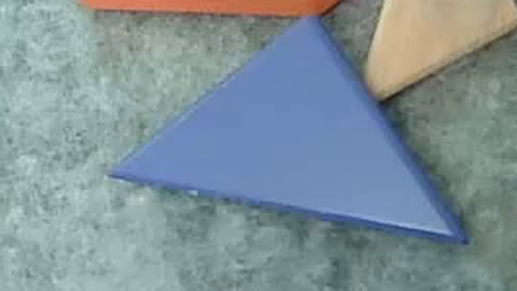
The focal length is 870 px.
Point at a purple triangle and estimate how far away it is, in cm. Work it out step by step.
Pixel: (293, 152)
Opposite edges: (287, 210), (323, 25)
Span in pixels = sqrt((323 - 287)^2 + (210 - 25)^2) = 188 px
True span ≈ 3.3 cm
Distance from the camera = focal length * true span / span in pixels = 870 * 3.3 / 188 = 15.3 cm
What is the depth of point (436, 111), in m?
0.16
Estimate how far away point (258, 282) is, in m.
0.16
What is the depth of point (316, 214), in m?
0.15
